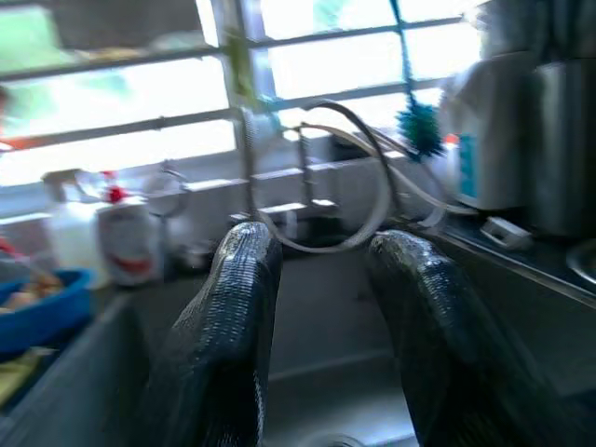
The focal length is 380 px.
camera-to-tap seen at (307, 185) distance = 64.0 cm
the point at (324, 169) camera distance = 68.0 cm
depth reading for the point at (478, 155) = 58.5 cm
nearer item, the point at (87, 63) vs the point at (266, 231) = the point at (266, 231)
